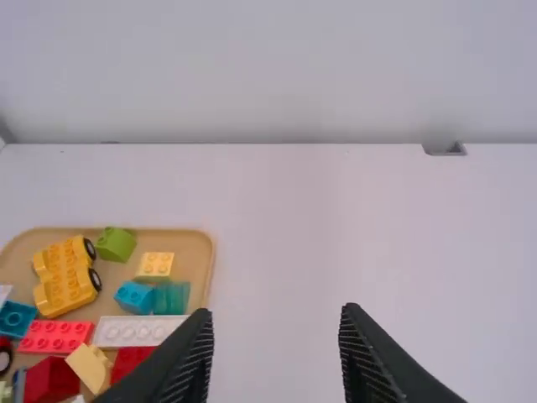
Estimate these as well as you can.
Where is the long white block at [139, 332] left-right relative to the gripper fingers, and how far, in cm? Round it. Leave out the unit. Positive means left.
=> 14
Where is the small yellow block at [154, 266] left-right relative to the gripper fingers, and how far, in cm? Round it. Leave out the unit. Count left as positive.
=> 14
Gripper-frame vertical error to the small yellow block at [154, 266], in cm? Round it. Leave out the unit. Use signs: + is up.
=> -15
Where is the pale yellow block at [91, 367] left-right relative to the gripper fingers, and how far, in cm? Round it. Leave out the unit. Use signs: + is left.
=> 16
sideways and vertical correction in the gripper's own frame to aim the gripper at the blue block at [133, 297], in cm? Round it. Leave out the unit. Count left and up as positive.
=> (15, -16)
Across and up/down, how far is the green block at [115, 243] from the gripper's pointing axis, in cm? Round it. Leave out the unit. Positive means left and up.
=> (19, -14)
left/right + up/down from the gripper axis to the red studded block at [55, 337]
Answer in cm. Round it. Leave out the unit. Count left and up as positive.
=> (22, -19)
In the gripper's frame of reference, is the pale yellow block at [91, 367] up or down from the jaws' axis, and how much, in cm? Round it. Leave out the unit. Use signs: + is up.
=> -18
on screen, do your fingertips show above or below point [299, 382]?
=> above
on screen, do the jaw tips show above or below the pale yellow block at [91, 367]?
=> above
